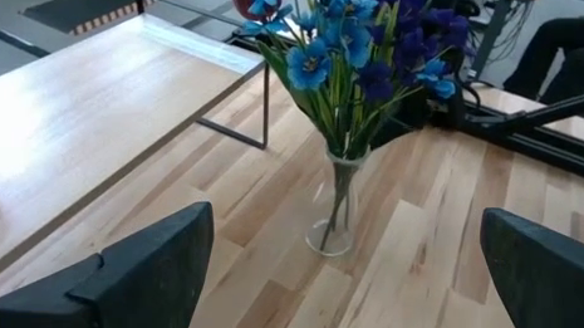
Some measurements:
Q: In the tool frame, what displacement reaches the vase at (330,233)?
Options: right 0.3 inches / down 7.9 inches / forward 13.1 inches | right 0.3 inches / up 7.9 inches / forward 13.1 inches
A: right 0.3 inches / down 7.9 inches / forward 13.1 inches
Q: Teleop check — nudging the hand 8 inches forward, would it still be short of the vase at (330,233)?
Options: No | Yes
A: Yes
